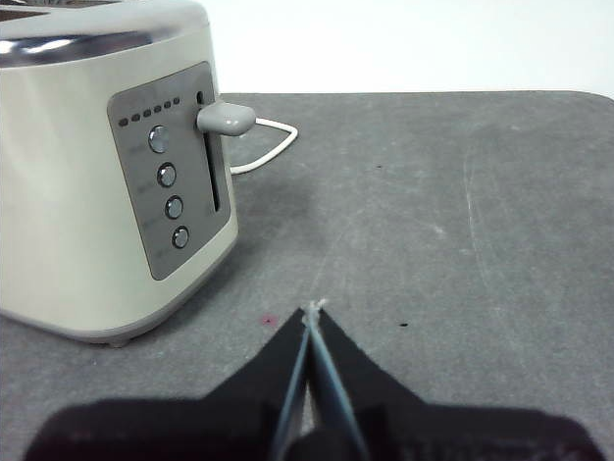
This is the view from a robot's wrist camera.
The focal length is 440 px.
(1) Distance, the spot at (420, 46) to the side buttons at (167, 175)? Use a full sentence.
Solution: The 3D distance between the spot at (420, 46) and the side buttons at (167, 175) comes to 57.7 centimetres.
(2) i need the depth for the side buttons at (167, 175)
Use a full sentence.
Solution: By my estimate, the side buttons at (167, 175) are 24.7 centimetres from the camera.
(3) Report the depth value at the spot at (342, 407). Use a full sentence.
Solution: The distance from the camera to the spot at (342, 407) is 8.2 centimetres.
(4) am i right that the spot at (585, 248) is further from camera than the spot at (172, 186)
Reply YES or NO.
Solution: YES
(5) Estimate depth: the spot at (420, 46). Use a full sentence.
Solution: The spot at (420, 46) sits 69.5 centimetres from the camera.
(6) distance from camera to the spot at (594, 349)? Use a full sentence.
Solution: By my estimate, the spot at (594, 349) is 26.8 centimetres from the camera.
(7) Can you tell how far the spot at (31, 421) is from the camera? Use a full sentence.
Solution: The distance from the camera to the spot at (31, 421) comes out to 24.0 centimetres.
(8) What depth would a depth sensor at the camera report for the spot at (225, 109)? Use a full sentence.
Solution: The camera is separated from the spot at (225, 109) by 25.6 centimetres.
